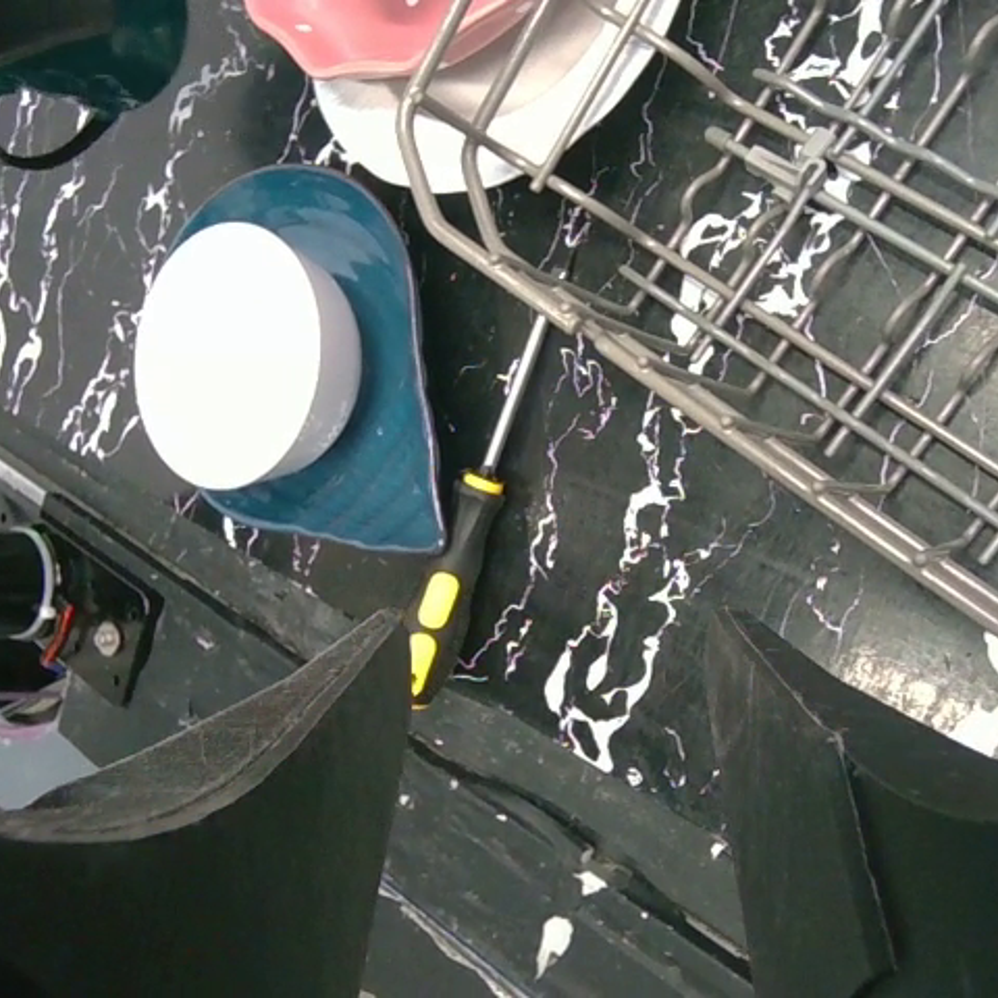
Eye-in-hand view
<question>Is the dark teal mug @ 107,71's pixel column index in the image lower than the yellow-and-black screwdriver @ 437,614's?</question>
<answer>yes</answer>
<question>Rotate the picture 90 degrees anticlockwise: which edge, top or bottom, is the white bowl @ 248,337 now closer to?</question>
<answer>bottom</answer>
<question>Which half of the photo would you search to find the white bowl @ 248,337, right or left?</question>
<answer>left</answer>
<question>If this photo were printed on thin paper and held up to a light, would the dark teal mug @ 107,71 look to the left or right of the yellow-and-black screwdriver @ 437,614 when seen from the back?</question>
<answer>right</answer>
